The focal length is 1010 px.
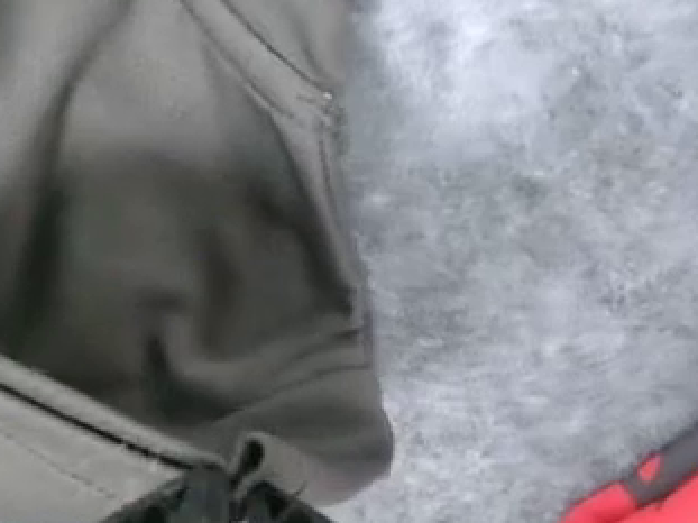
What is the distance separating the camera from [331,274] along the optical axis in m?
0.211

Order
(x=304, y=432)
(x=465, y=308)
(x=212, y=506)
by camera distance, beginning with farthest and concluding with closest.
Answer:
(x=465, y=308), (x=304, y=432), (x=212, y=506)

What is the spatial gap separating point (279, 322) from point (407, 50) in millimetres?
61

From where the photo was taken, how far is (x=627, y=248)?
0.221 m

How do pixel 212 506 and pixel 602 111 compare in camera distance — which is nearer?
pixel 212 506

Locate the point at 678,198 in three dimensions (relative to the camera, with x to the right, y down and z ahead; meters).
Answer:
(0.069, -0.013, 0.218)

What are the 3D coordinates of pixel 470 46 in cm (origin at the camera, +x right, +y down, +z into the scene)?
(2.4, -4.2, 20.6)

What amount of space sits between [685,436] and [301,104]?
0.380 feet

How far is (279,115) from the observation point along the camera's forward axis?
197mm

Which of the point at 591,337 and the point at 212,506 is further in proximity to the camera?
the point at 591,337

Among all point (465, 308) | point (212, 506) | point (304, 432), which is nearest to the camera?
point (212, 506)

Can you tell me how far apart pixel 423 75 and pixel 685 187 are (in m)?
0.061

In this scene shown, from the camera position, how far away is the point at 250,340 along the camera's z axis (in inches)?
8.37

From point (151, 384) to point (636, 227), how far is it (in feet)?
0.357

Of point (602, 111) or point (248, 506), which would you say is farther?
point (602, 111)

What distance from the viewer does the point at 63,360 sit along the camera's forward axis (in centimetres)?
21.3

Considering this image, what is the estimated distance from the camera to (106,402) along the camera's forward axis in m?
0.215

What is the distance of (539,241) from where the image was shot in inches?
8.62

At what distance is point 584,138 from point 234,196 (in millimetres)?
73

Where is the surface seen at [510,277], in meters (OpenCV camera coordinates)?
(0.035, 0.004, 0.221)

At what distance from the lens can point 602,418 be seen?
0.233m

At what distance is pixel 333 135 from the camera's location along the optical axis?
7.86 inches

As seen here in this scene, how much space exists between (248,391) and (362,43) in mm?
74
